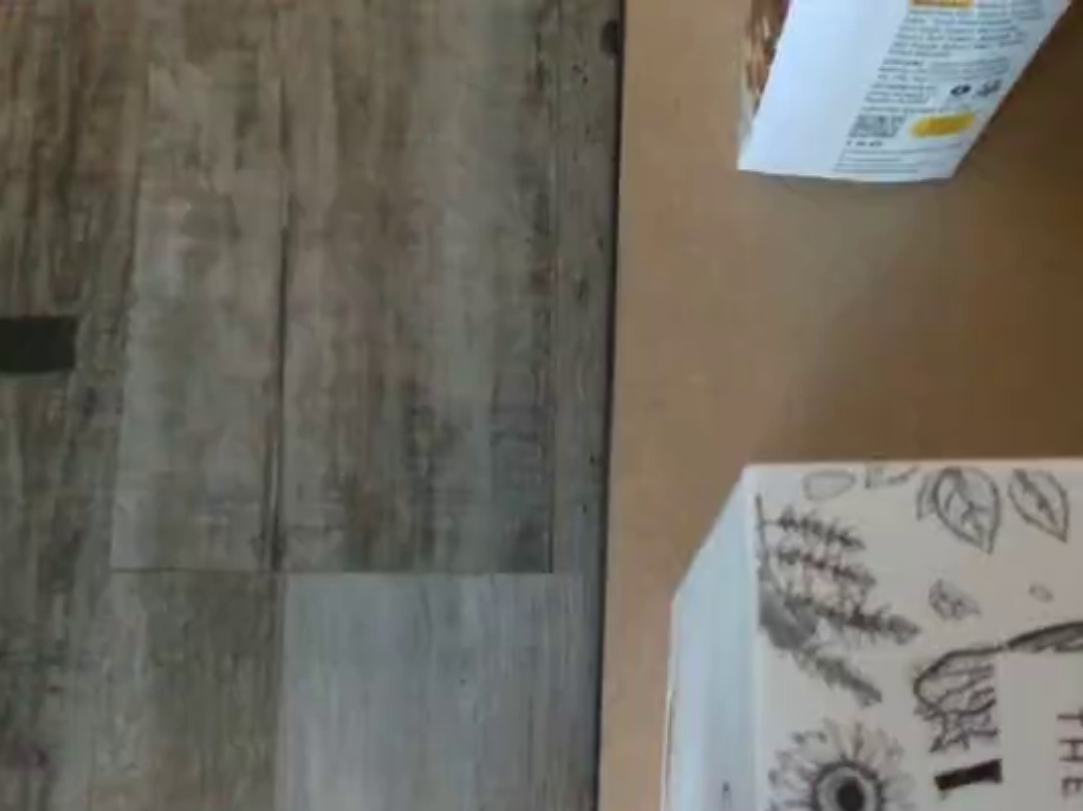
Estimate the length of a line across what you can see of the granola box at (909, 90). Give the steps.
True size ≈ 6.2 cm
Edges: (743, 90), (1009, 90)
Size in the image = 1009 - 743 = 266 px
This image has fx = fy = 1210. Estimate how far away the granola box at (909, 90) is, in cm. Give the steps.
Distance from the camera = focal length * true size / size in the image = 1210 * 6.2 / 266 = 28.2 cm
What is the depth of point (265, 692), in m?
0.371
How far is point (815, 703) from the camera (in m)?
0.126
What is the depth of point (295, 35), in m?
0.406
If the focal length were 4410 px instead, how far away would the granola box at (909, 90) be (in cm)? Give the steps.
Distance from the camera = focal length * true size / size in the image = 4410 * 6.2 / 266 = 102.8 cm
